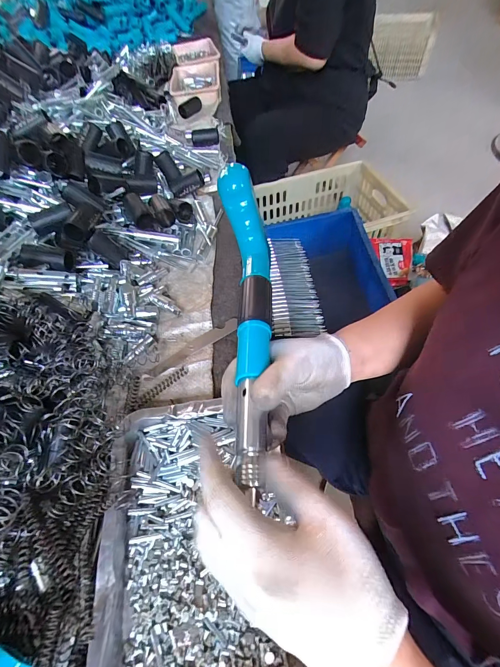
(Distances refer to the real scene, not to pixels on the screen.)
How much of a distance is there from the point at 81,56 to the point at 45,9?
641 millimetres

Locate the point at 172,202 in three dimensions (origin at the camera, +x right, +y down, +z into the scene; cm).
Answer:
(-14.0, -23.5, 57.0)

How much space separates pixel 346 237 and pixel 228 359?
57.9 centimetres

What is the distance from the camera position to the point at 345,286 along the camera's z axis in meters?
0.959

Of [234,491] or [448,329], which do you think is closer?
[234,491]

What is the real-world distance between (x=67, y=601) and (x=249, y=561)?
0.215 metres

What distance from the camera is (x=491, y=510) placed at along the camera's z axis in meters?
0.222

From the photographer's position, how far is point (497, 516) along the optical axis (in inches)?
8.60

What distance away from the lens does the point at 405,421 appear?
0.297m

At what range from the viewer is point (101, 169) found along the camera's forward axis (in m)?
0.566

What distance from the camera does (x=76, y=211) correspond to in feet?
1.612

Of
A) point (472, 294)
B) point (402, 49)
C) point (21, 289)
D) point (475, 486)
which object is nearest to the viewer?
point (475, 486)

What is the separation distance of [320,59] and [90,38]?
833mm

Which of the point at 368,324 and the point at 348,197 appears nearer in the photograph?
the point at 368,324

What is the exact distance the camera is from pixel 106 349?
1.388 feet

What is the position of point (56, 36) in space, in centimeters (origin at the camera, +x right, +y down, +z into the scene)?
(-64.4, -98.6, 105.1)

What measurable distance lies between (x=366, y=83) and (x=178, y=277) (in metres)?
1.168

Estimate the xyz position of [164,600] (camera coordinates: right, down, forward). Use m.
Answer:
(-0.078, 0.243, 0.287)

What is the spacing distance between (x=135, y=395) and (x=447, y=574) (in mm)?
369

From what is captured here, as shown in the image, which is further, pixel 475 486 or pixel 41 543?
pixel 41 543

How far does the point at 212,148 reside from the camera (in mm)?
730

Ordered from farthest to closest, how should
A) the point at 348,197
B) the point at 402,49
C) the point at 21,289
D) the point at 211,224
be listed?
1. the point at 402,49
2. the point at 348,197
3. the point at 211,224
4. the point at 21,289

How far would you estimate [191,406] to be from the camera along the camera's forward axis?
1.246ft
